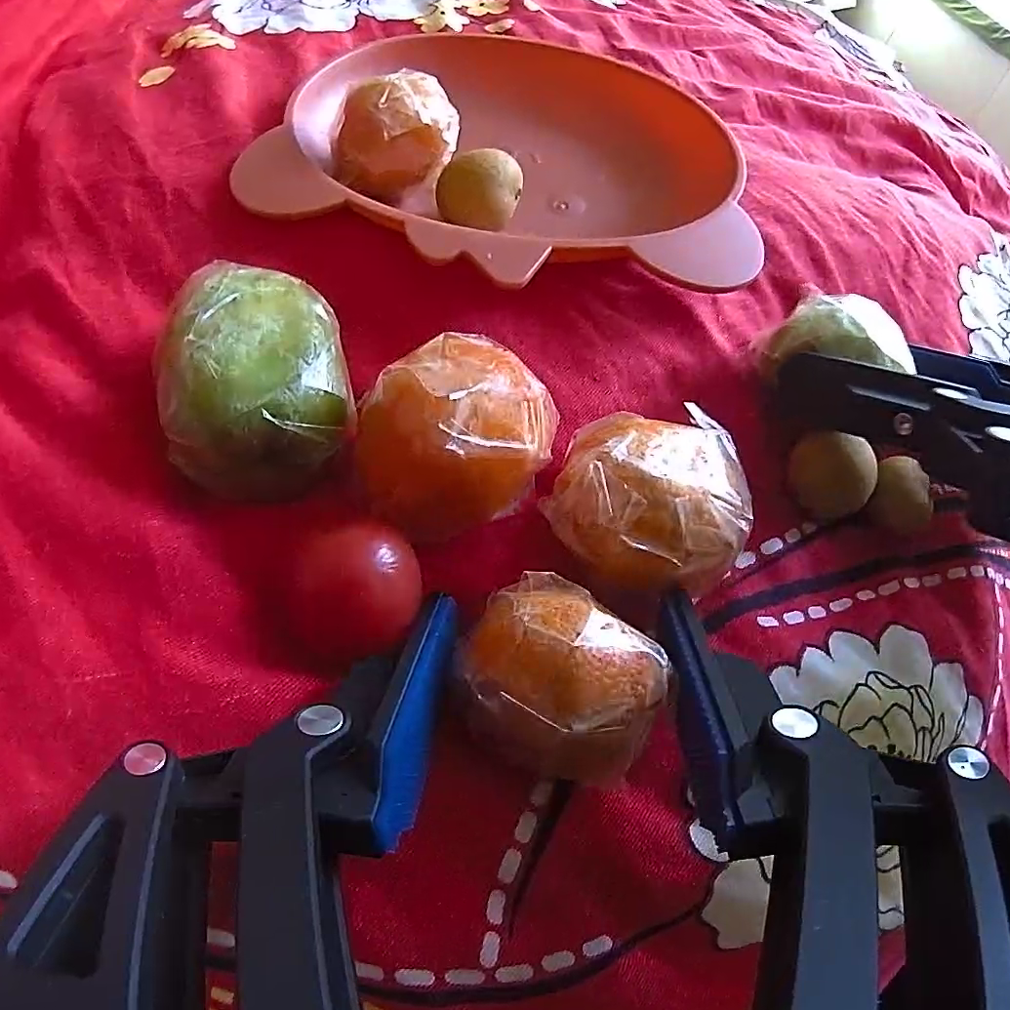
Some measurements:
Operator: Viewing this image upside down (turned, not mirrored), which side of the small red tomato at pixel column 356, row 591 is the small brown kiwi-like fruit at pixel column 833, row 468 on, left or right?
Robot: left
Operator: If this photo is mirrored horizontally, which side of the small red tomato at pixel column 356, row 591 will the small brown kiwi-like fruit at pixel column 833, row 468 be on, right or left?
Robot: left
